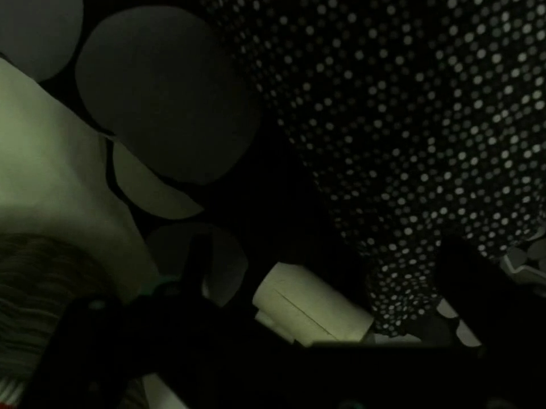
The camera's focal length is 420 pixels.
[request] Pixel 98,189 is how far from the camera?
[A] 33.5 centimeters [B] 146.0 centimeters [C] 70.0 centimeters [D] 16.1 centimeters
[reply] A
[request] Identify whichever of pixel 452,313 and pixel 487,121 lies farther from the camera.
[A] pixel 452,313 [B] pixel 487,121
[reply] A
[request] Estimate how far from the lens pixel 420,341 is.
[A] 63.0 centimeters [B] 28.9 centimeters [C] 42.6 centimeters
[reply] C
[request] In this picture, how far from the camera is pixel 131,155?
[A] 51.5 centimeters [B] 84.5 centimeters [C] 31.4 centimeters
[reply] C
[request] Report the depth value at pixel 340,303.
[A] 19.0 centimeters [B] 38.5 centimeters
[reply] B
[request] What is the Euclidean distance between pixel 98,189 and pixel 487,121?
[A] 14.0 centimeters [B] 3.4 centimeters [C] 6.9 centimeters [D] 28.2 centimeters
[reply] D
